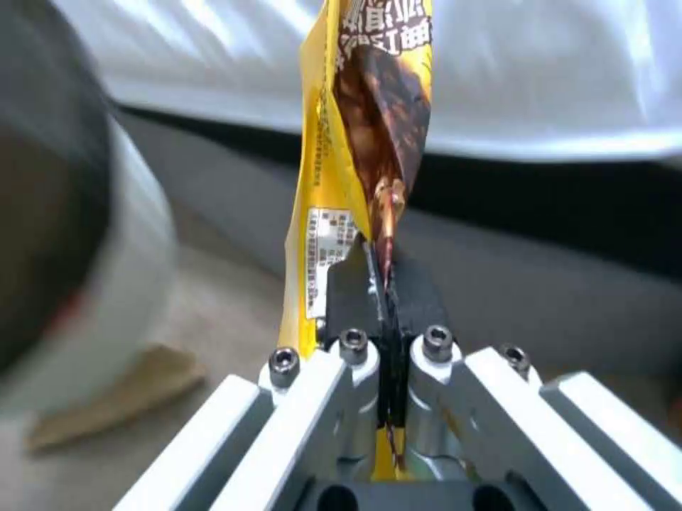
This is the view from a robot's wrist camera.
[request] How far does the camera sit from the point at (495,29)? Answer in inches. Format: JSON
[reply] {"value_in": 12.8}
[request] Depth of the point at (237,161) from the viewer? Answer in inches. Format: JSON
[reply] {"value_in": 22.5}
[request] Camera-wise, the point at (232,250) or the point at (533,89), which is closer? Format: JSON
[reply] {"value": "point at (533,89)"}
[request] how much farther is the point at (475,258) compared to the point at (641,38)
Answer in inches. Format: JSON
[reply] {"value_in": 7.5}
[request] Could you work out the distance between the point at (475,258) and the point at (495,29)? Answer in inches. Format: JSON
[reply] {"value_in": 9.2}
